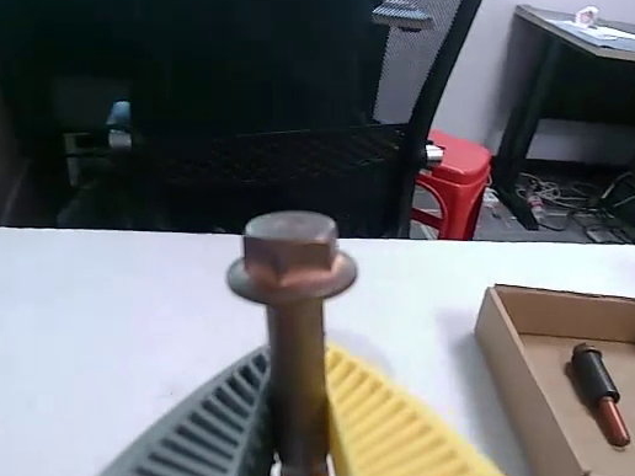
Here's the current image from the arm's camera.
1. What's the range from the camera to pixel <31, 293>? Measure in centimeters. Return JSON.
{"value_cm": 40.2}
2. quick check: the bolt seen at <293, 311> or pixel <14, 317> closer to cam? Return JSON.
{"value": "bolt seen at <293, 311>"}
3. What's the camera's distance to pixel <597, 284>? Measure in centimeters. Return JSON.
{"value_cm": 50.5}
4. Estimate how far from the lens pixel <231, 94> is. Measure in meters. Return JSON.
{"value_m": 0.756}
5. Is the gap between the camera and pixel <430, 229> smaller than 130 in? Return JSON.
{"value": true}
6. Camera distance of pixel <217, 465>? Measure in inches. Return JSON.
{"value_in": 3.5}
